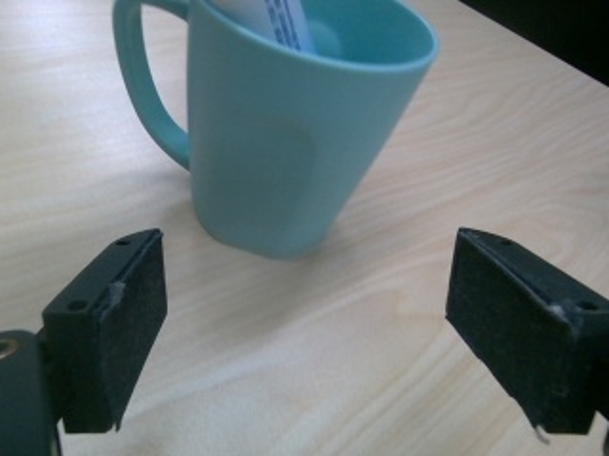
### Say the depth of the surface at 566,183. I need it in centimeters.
The camera is 31.9 centimeters from the surface at 566,183.

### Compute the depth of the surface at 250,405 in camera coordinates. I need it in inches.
Maybe 5.8 inches.

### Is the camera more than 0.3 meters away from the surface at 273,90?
No

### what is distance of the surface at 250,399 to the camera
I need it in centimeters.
The camera is 14.8 centimeters from the surface at 250,399.

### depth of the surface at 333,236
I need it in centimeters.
About 21.4 centimeters from the camera.

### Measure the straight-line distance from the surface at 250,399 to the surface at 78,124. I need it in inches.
About 6.7 inches apart.

